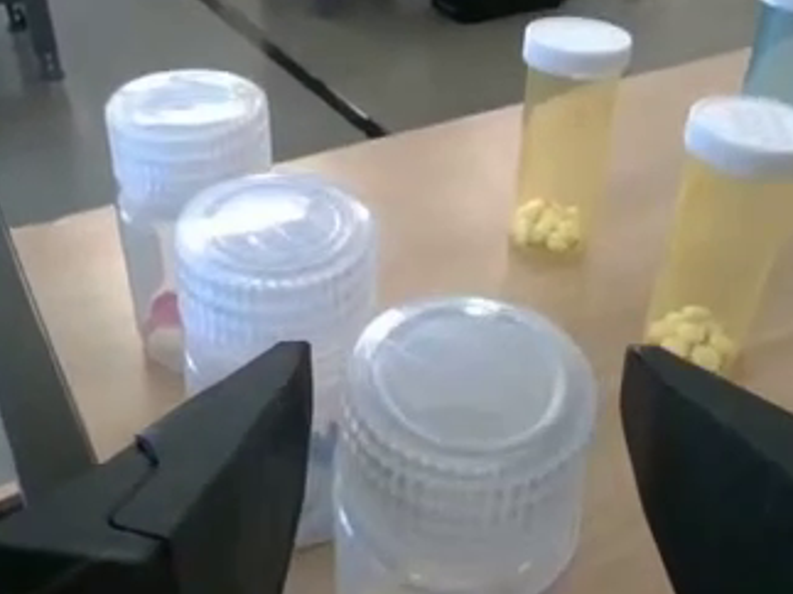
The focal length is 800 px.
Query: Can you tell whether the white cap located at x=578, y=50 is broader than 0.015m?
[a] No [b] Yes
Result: [b] Yes
